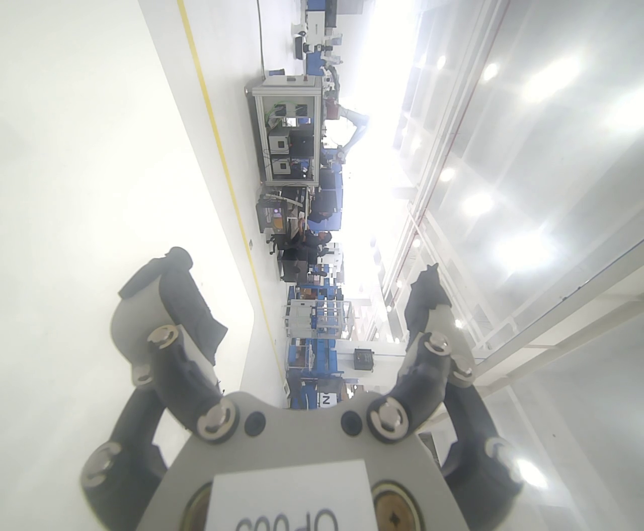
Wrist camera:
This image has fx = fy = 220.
Input: Along the optical axis, what's the offset from the spot at pixel (307, 210) to the spot at pixel (419, 244)?
Output: 292 centimeters
Input: Along the optical axis, what's the offset from the spot at pixel (526, 148) to the spot at pixel (330, 392)?
Output: 326 centimeters
Input: Along the optical axis, what's the offset from the spot at pixel (97, 156) to the spot at pixel (552, 104)?
Output: 286 centimeters
Input: Could you tell me how far apart the spot at pixel (552, 104) and the spot at pixel (330, 392) really are?
Output: 765 centimeters
Input: What's the range from the camera to the spot at pixel (93, 160)?
Output: 26 centimeters
